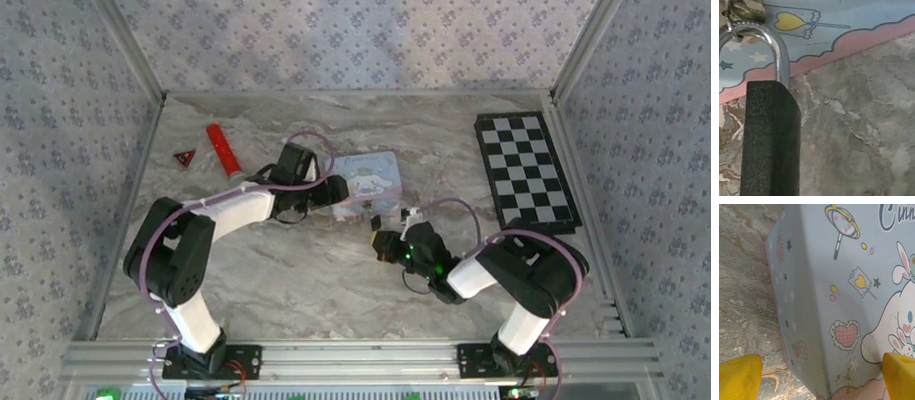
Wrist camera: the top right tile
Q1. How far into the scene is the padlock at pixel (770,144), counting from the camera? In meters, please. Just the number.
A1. 0.078

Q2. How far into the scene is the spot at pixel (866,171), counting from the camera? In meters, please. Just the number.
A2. 0.111

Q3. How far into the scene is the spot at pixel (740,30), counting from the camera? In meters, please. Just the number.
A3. 0.108

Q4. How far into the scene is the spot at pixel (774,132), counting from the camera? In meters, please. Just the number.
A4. 0.079

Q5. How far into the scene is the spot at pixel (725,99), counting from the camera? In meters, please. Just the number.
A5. 0.167

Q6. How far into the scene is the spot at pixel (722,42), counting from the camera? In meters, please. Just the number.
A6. 0.106

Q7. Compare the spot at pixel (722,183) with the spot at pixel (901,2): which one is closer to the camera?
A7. spot at pixel (901,2)

